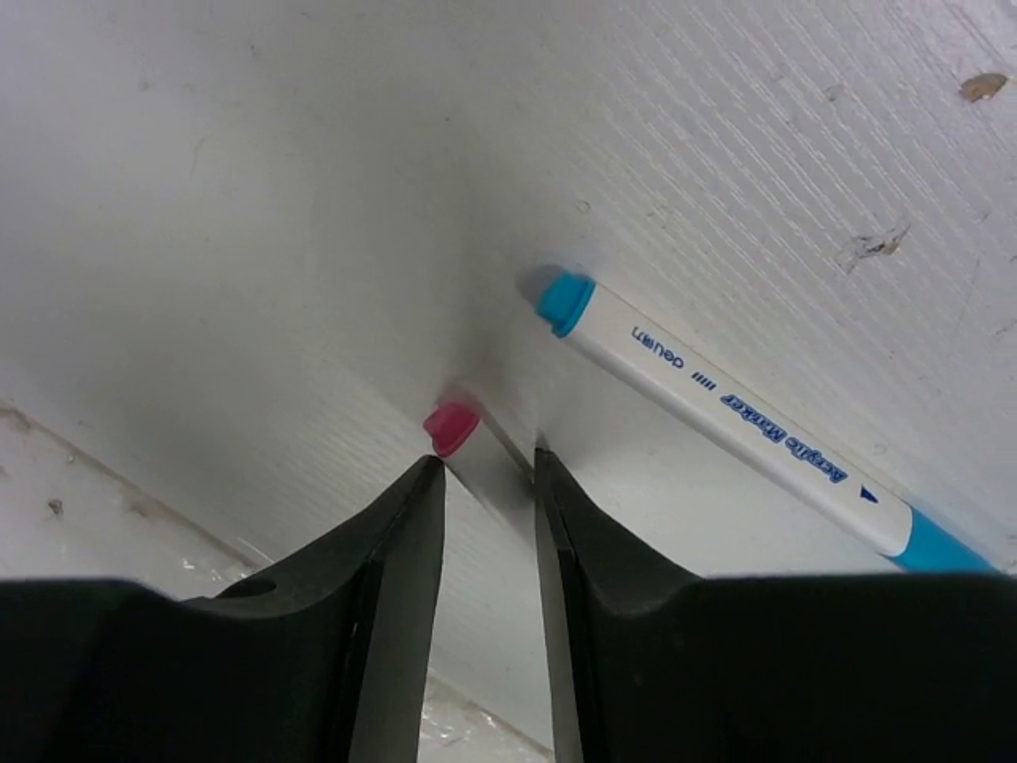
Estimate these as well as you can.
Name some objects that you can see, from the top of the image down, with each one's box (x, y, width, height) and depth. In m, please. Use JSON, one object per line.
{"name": "white marker with blue cap", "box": [536, 272, 459, 299], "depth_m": 0.117}
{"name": "white marker with pink cap", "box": [423, 401, 111, 144], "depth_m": 0.150}

